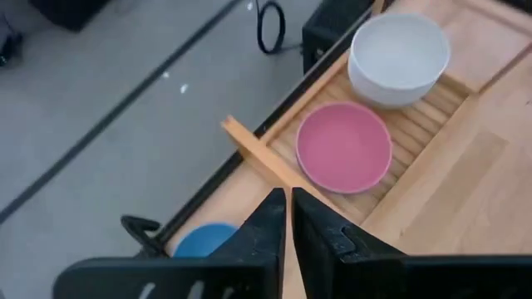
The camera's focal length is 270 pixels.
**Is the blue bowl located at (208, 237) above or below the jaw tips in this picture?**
below

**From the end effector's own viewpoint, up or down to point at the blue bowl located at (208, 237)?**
down

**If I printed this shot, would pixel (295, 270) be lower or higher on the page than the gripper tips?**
lower

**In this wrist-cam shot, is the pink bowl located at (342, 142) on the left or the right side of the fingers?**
right

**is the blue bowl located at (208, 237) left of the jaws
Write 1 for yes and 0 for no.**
1

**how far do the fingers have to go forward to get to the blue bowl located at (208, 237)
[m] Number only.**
0.27

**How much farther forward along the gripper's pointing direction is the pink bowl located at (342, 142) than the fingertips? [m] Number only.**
0.35

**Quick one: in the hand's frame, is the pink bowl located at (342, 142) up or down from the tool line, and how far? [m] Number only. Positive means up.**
-0.09

